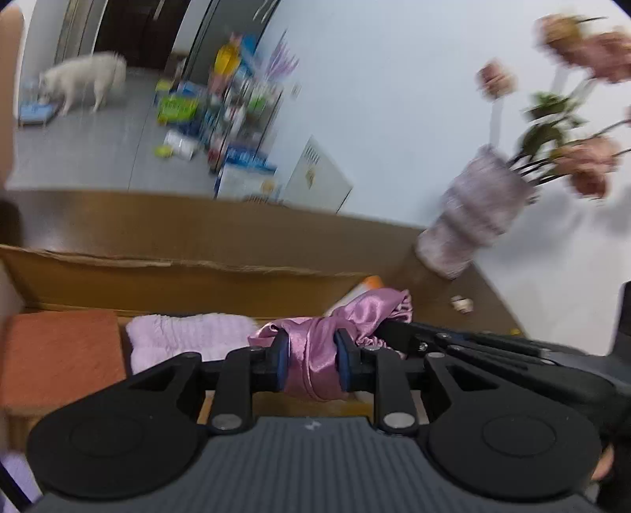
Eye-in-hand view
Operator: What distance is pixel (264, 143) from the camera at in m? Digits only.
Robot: 1.714
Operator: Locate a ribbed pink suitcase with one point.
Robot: No ribbed pink suitcase in this image.
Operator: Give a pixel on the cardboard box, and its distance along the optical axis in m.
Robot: (189, 283), 0.205 meters
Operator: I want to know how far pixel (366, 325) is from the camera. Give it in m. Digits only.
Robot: 0.165
